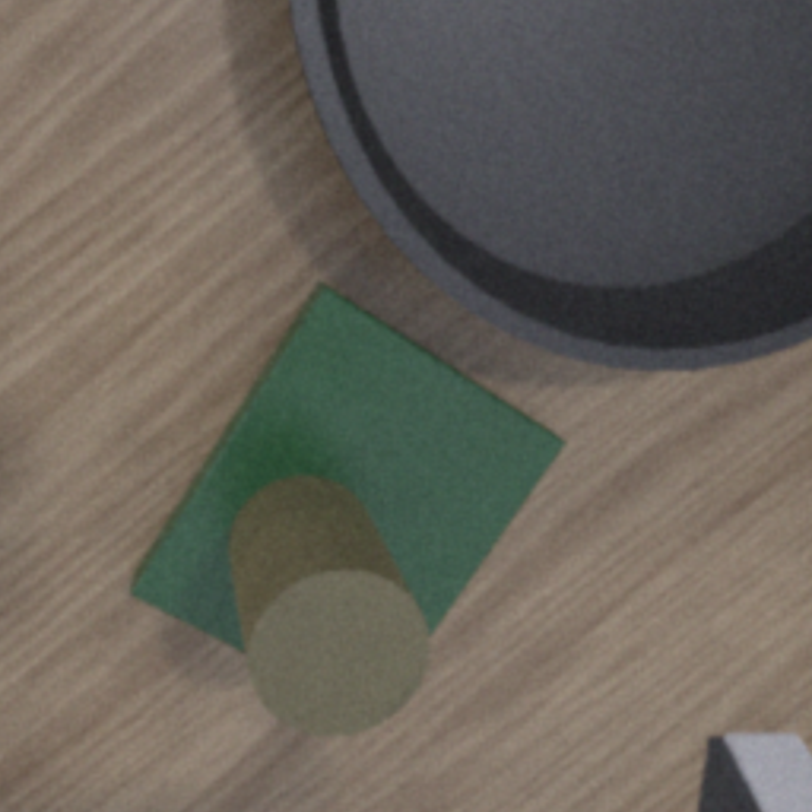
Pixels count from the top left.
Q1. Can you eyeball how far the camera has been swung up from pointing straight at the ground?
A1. ~19 degrees.

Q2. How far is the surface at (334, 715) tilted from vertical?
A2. ~90 degrees.

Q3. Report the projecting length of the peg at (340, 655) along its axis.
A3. ~1.8 inches.

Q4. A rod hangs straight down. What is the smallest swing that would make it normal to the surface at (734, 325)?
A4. ~81 degrees.

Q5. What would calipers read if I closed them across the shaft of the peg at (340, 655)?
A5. ~1.1 inches.

